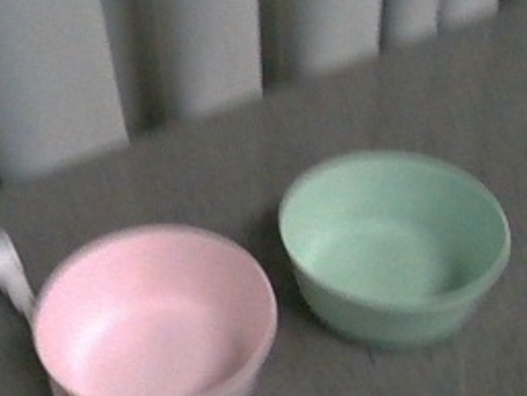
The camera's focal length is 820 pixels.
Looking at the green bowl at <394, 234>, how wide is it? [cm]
11.5 cm.
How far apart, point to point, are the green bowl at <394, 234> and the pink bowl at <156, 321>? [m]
0.153 m.
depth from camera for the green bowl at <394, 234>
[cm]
48.6 cm.
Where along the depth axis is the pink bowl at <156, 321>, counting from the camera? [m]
0.450 m.
